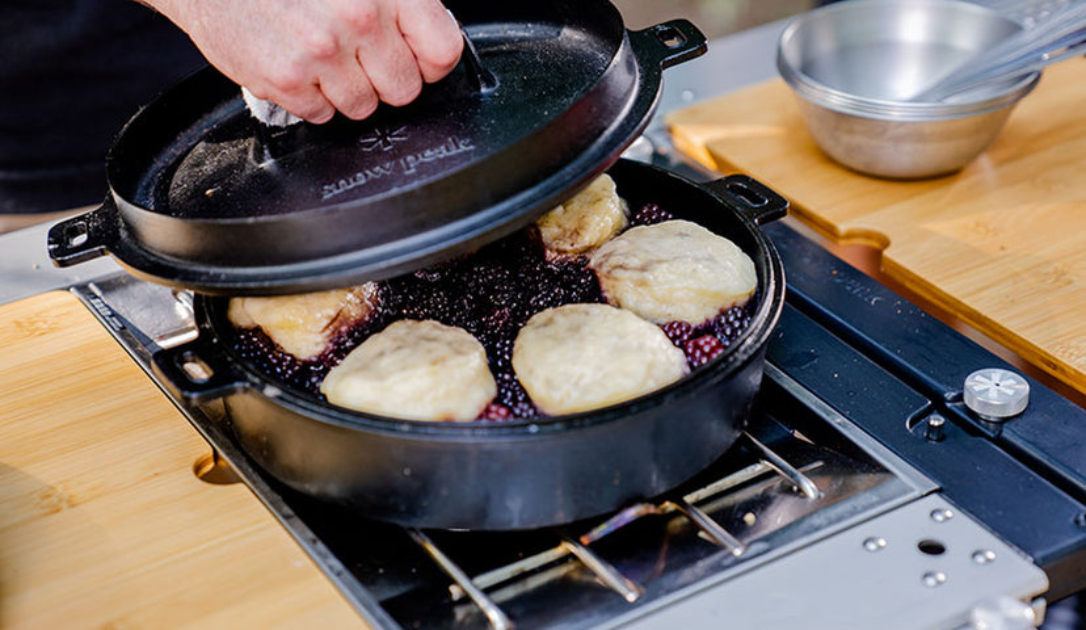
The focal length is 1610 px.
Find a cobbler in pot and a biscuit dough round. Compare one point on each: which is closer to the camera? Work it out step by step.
Cobbler in pot: pixel (504, 306), depth ≈ 76.2 cm
Biscuit dough round: pixel (415, 374), depth ≈ 68.6 cm
Compare the depths: 68.6 < 76.2
Closer: biscuit dough round
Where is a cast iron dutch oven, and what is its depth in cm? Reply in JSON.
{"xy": [505, 449], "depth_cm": 66.0}
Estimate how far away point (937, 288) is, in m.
0.847
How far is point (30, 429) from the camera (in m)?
0.798
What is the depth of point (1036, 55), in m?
0.870
